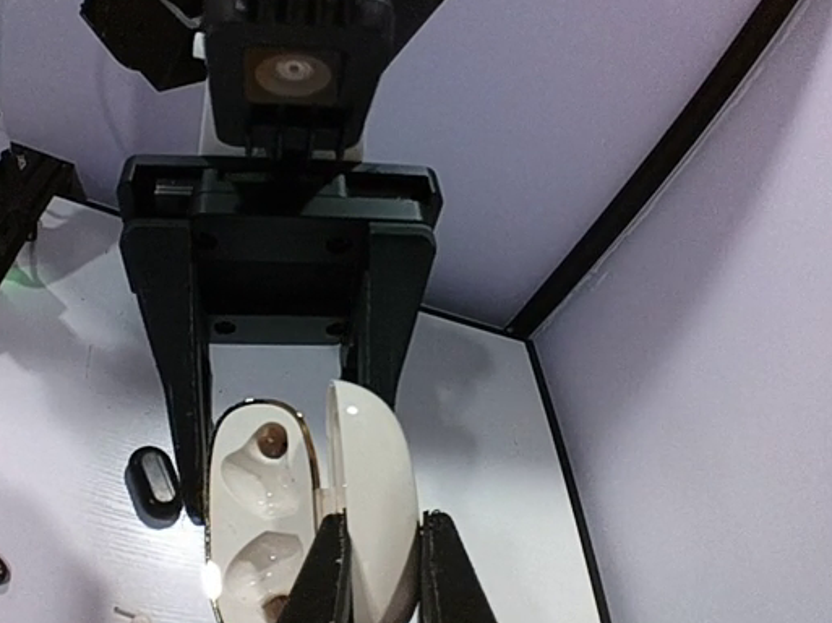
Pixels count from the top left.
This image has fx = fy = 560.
The lateral shift required before the jaws line up with the black case at (151, 482) is 199mm left.
The fingertips will meet the lid at (377, 498) after a gripper-frame move of 2mm left, 9mm up and 2mm forward.
Along where the gripper points, the separation between its tips and the black case at (151, 482) is 228mm.
